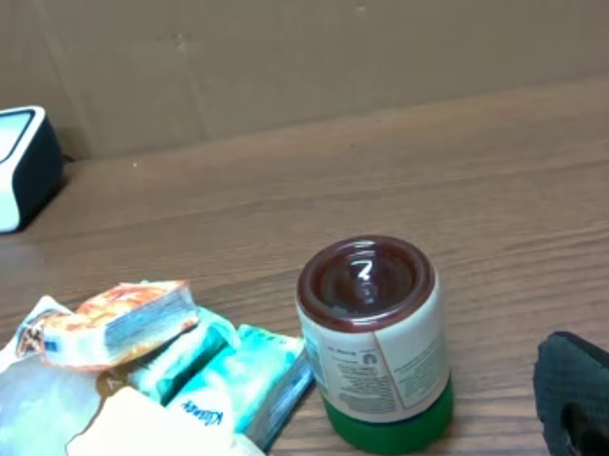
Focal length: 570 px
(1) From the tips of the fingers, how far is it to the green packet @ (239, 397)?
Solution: approximately 209 mm
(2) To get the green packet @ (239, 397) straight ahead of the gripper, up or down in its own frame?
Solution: down
